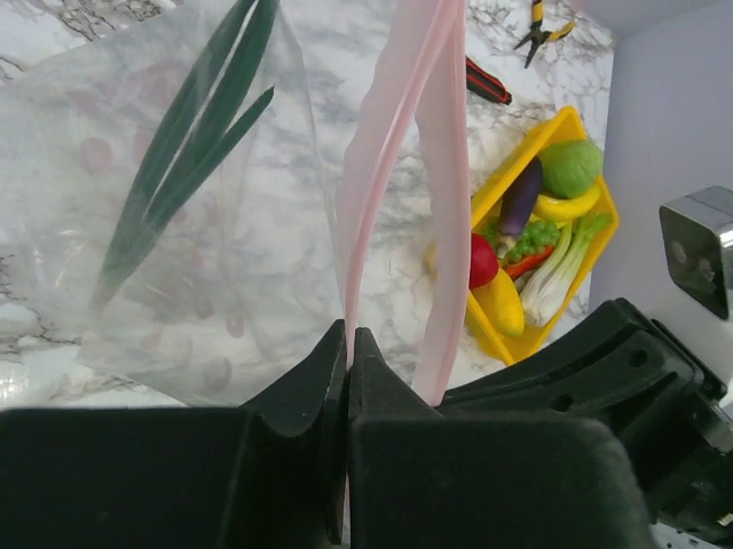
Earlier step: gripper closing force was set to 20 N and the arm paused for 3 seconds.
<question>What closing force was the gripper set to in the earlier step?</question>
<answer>The gripper closing force was set to 20 N.</answer>
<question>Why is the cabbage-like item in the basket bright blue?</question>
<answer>It isn't blue; the round cabbage-like item is green.</answer>
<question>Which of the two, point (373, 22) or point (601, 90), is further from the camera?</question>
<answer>point (601, 90)</answer>
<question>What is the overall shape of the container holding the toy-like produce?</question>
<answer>It is a rectangular basket with an open top.</answer>
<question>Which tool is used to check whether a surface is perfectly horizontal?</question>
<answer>A spirit level</answer>
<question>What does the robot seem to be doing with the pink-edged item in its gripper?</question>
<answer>It seems to be holding the edge of a clear bag, perhaps to open or close it.</answer>
